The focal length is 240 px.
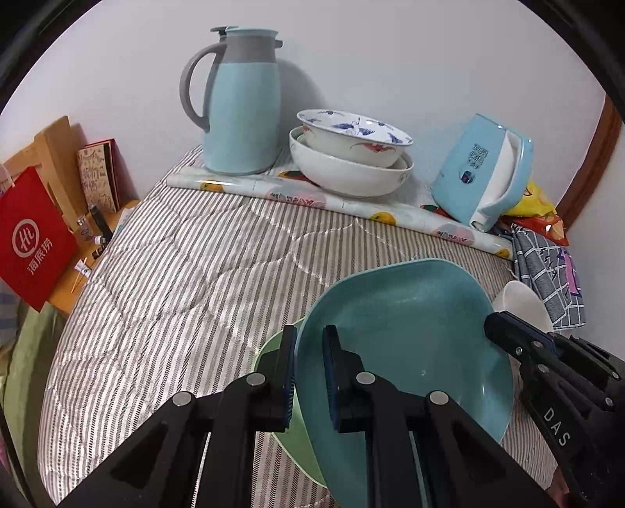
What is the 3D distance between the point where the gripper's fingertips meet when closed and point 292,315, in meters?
0.098

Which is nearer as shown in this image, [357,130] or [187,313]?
[187,313]

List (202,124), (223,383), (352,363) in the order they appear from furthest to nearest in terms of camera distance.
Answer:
(202,124) → (223,383) → (352,363)

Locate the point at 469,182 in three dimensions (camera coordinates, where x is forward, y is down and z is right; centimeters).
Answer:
(30.9, -14.6, 26.3)

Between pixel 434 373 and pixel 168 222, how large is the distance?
0.332 meters

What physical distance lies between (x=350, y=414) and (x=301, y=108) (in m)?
0.467

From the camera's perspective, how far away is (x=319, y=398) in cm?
11.3

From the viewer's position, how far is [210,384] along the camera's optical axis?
0.176m

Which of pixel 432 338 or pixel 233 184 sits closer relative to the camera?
pixel 432 338

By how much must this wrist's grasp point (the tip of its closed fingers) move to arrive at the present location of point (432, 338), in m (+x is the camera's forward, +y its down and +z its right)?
(0.011, 0.010, 0.083)

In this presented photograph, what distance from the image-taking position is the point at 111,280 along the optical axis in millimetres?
213

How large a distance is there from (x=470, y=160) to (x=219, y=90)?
39.3 centimetres

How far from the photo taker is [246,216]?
0.299 m

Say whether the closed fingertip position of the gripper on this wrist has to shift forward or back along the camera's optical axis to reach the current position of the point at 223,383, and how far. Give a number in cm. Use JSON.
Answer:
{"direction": "forward", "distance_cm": 4.8}

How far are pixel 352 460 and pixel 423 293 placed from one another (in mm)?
113

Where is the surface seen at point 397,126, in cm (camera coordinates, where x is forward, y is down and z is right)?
(37.9, -28.1, 17.0)

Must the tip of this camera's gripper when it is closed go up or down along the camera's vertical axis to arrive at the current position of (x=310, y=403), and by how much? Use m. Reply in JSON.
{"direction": "down", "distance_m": 0.030}

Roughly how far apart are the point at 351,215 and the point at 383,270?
21.1 cm

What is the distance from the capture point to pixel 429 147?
1.306ft

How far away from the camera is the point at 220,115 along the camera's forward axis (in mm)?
269

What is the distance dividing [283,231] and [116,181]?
0.572 meters

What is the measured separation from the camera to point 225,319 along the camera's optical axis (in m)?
0.215

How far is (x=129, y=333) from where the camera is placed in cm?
18.5

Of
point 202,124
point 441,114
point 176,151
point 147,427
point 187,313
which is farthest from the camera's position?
point 176,151

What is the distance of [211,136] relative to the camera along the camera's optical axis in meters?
0.298

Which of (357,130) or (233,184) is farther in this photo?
(357,130)

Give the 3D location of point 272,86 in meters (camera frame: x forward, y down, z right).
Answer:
(0.268, -0.268, -0.052)
